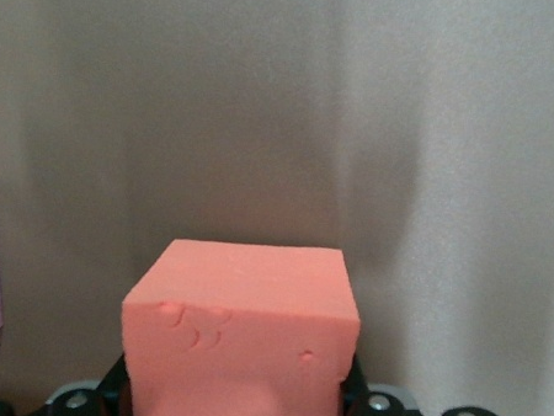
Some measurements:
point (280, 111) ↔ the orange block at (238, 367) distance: 3 inches
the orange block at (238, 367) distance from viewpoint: 5 inches
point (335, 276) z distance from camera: 6 inches
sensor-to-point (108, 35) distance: 7 inches
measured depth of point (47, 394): 8 inches
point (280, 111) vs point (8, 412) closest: point (8, 412)
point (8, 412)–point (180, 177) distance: 4 inches
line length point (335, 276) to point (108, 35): 5 inches
